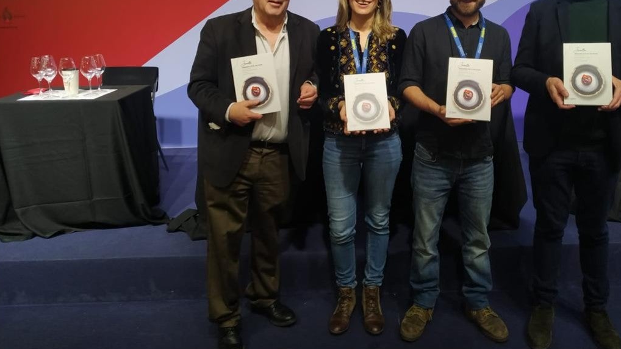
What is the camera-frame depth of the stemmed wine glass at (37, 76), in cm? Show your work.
Edge pixels: (34, 56), (37, 94)
True span parallel to the image plane: about 22.0 cm
Span in pixels = sqrt((37 - 34)^2 + (94 - 56)^2) = 38 px
Focal length: about 510 px
Depth = focal length * true span / span in pixels = 510 * 22.0 / 38 = 295.3 cm
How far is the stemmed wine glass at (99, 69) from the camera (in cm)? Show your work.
Edge pixels: (95, 54), (100, 89)
True span parallel to the image plane: about 21.2 cm
Span in pixels = sqrt((100 - 95)^2 + (89 - 54)^2) = 35 px
Depth = focal length * true span / span in pixels = 510 * 21.2 / 35 = 308.9 cm
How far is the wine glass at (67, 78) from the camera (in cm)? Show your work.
Edge pixels: (64, 57), (75, 94)
True span parallel to the image plane: about 22.0 cm
Span in pixels = sqrt((75 - 64)^2 + (94 - 57)^2) = 39 px
Depth = focal length * true span / span in pixels = 510 * 22.0 / 39 = 287.7 cm
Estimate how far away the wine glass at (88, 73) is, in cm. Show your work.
Edge pixels: (92, 56), (88, 89)
True span parallel to the image plane: about 19.9 cm
Span in pixels = sqrt((92 - 88)^2 + (89 - 56)^2) = 33 px
Depth = focal length * true span / span in pixels = 510 * 19.9 / 33 = 307.5 cm
